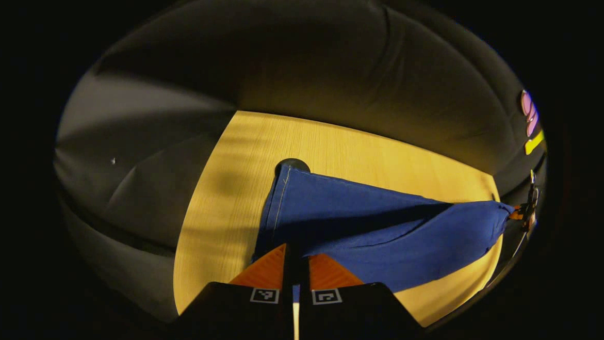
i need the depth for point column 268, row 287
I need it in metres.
Maybe 0.073 metres.

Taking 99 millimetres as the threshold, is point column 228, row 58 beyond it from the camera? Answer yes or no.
yes

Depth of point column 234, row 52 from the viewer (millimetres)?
Close to 206 millimetres.

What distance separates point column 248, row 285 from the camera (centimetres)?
Its depth is about 7.3 centimetres.

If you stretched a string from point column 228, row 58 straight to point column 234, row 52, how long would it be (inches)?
0.9 inches

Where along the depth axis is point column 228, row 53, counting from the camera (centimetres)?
20.8 centimetres, roughly.

